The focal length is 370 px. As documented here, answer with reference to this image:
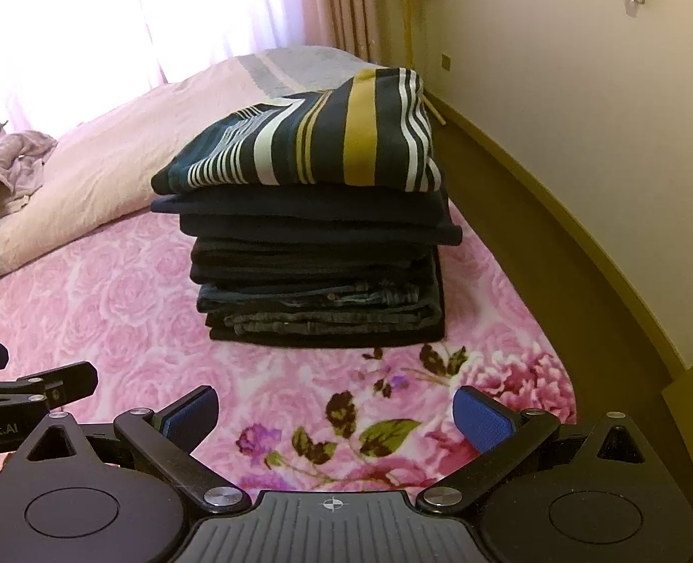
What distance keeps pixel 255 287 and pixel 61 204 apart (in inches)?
26.47

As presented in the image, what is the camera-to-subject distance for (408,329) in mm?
521

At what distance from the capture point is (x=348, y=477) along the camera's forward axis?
427 millimetres

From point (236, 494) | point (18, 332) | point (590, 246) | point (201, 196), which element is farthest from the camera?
point (590, 246)

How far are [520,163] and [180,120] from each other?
1.64m

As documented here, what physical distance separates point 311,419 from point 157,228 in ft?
1.89

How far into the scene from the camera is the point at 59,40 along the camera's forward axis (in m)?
1.17

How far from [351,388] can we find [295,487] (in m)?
0.16

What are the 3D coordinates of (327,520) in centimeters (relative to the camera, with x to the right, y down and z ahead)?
(-0.3, 4.0, 5.4)

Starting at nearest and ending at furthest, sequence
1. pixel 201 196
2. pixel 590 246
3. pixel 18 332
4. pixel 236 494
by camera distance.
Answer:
pixel 236 494
pixel 201 196
pixel 18 332
pixel 590 246

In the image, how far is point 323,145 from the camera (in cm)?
36.1

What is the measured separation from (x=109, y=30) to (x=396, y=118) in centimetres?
188.2

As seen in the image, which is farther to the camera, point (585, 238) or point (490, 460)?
point (585, 238)

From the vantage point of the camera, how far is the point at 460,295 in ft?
1.91

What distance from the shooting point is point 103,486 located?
5.2 centimetres

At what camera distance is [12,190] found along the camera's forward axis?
0.80 m

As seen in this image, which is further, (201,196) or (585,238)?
(585,238)

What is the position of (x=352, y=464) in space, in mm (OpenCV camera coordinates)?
(10, 232, 437)

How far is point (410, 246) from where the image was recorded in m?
0.47

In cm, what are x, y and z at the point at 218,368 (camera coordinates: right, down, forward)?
(-19.6, 13.3, 54.3)

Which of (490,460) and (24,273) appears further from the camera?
(24,273)

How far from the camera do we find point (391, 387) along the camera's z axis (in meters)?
0.50

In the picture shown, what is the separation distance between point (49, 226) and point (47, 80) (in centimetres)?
132.1
